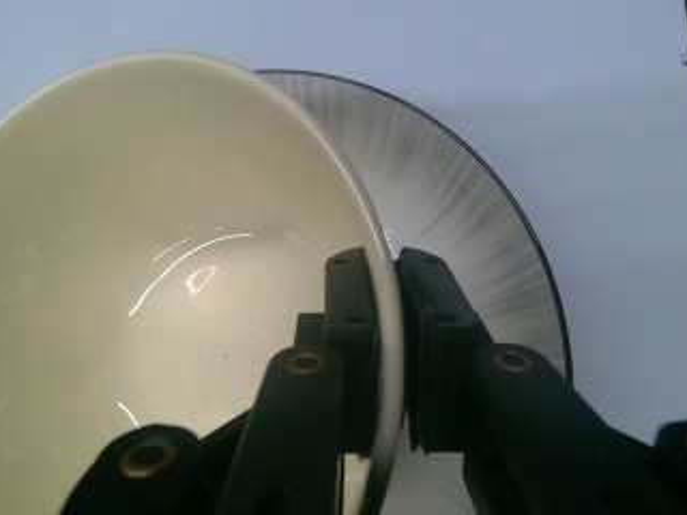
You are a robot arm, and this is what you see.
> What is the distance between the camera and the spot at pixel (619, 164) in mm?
about 155 millimeters
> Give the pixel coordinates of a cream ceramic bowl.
(136, 290)
